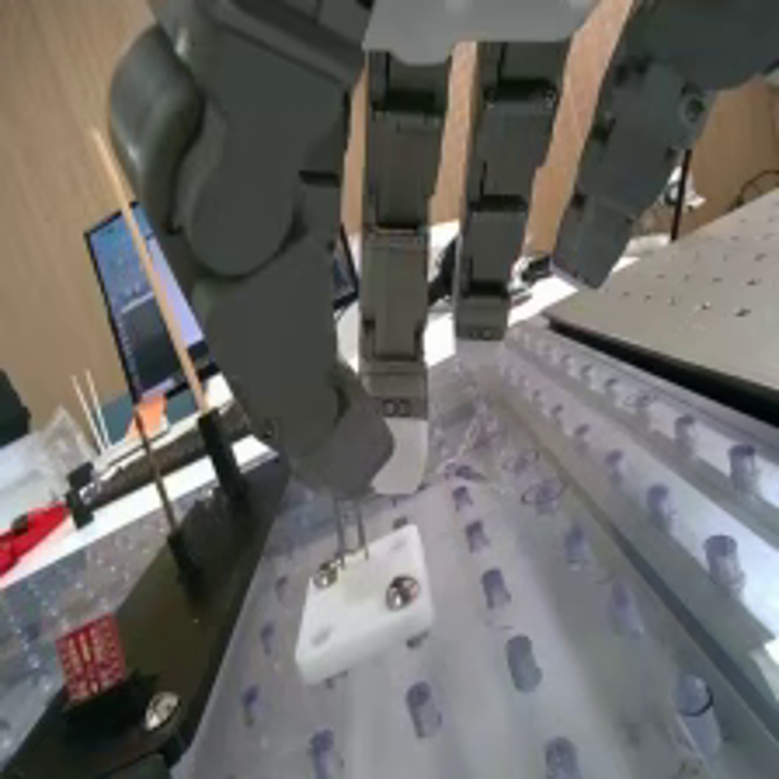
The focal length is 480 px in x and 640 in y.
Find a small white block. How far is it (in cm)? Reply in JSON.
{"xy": [370, 603], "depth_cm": 13.8}
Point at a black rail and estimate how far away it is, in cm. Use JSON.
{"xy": [193, 610], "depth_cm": 18.5}
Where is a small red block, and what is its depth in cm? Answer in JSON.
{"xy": [92, 659], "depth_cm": 15.1}
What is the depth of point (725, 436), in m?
0.143
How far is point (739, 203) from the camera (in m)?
2.745
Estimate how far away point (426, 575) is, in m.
0.139
